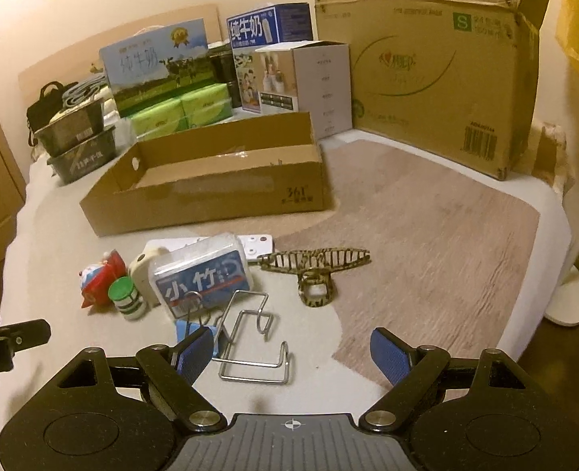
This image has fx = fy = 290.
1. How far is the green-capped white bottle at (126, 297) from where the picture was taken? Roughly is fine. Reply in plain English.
Measured from the camera, the green-capped white bottle at (126, 297) is 24 centimeters away.
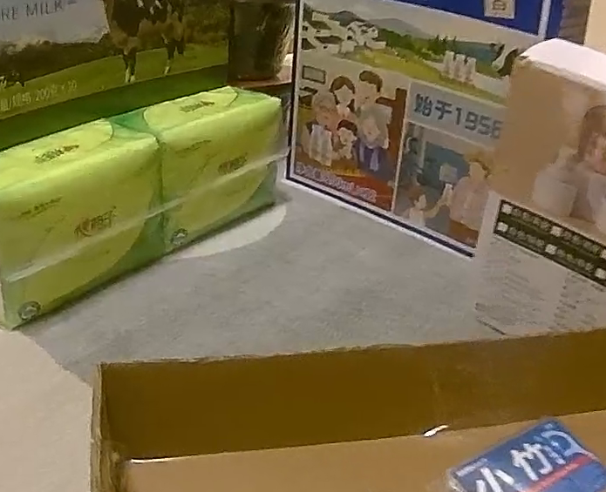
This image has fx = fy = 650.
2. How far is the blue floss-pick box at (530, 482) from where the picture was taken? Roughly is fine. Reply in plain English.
Measured from the camera, the blue floss-pick box at (530, 482) is 26 centimeters away.
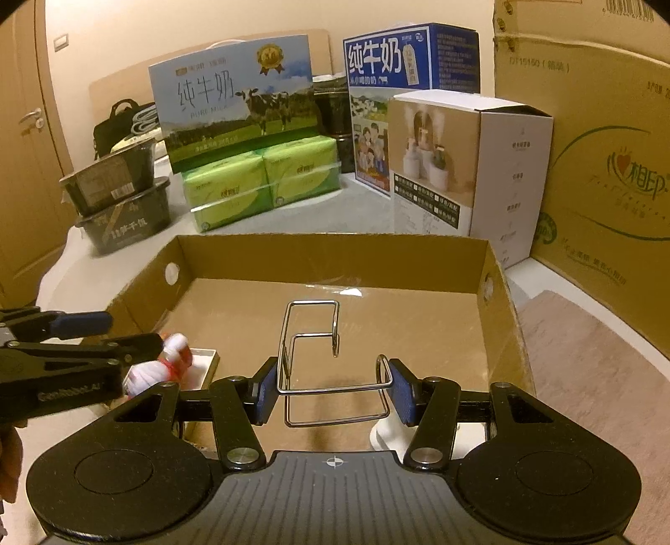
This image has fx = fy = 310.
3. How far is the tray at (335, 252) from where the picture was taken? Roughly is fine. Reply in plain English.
Measured from the camera, the tray at (335, 252) is 29 centimeters away.
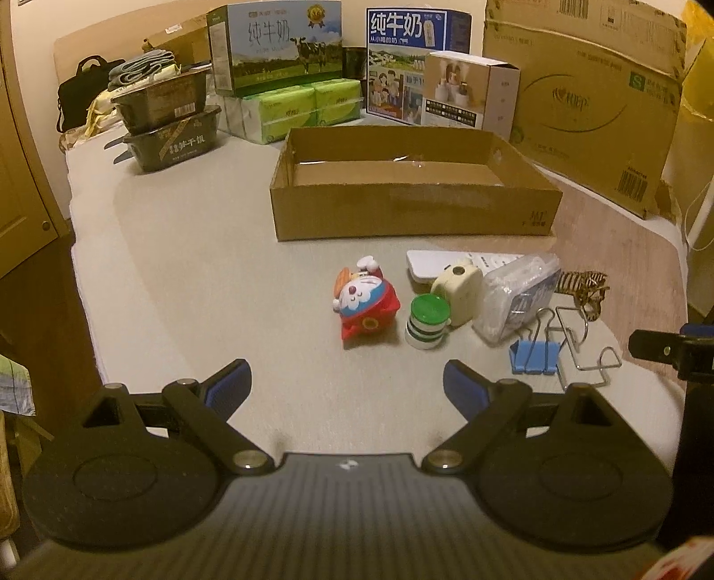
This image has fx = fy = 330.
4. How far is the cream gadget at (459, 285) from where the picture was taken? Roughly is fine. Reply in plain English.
Measured from the camera, the cream gadget at (459, 285) is 24 centimeters away.
